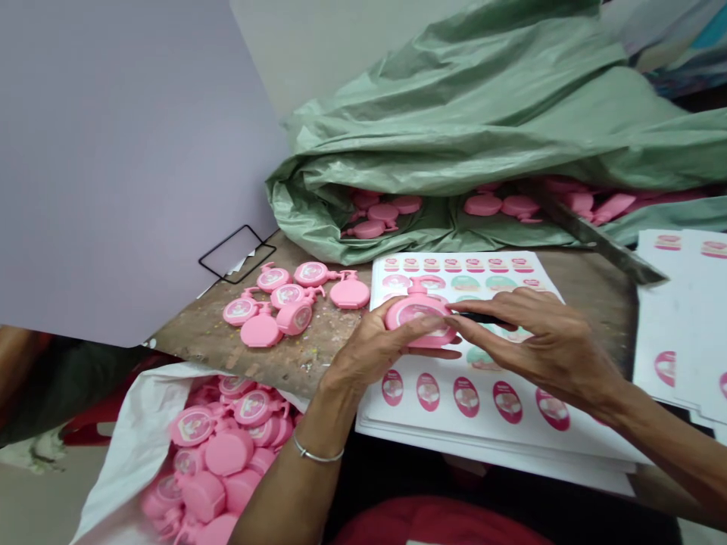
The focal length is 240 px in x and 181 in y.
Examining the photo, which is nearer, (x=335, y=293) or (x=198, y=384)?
(x=335, y=293)

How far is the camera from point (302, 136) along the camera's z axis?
0.570 meters

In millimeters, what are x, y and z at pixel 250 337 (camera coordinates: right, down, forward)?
(-181, 138, 353)

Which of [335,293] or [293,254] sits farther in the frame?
[293,254]

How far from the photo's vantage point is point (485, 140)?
1.159 ft

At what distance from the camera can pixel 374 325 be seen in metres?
0.245

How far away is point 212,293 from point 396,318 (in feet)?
1.366

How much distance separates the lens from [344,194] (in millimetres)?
515

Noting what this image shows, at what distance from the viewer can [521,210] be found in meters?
0.508

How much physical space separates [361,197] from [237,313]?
17.75 inches

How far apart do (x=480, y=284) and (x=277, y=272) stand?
13.83 inches

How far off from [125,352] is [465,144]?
0.993 meters

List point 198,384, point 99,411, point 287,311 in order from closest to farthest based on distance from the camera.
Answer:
point 287,311, point 198,384, point 99,411

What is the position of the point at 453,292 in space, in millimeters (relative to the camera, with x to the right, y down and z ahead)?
(133, 41, 386)

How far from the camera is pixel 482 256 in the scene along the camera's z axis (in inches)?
17.06

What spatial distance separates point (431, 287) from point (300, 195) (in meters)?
0.356

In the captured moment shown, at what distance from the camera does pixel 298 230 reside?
434 mm

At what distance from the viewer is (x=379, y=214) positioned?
1.744 ft

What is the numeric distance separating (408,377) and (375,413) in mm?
67

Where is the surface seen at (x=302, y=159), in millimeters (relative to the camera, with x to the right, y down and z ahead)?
(-113, -276, 418)

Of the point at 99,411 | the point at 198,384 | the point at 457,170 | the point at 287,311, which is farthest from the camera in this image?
the point at 99,411

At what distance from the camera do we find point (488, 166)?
371mm
